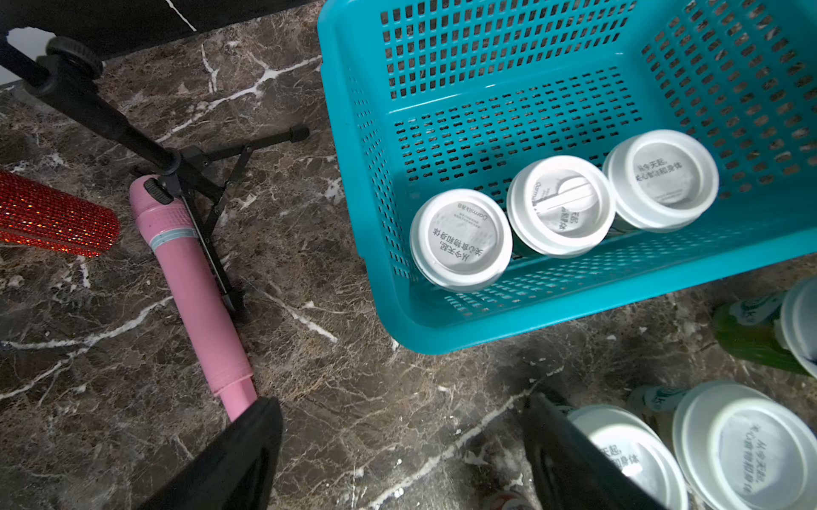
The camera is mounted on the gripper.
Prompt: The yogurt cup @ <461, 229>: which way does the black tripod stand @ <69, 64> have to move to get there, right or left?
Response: right

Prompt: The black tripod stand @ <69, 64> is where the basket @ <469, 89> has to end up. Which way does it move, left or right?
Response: left

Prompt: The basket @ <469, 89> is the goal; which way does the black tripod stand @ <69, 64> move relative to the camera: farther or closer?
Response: farther

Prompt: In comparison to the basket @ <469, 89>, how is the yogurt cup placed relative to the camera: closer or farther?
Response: closer

